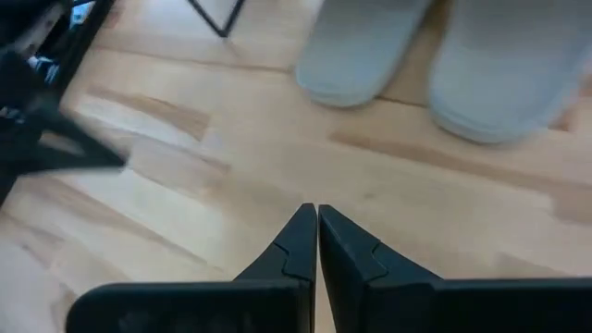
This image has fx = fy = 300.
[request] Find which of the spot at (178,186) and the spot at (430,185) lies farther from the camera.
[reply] the spot at (178,186)
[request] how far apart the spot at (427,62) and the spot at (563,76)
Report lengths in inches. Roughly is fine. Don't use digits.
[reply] three inches
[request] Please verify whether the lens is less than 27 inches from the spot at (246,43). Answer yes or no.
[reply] yes
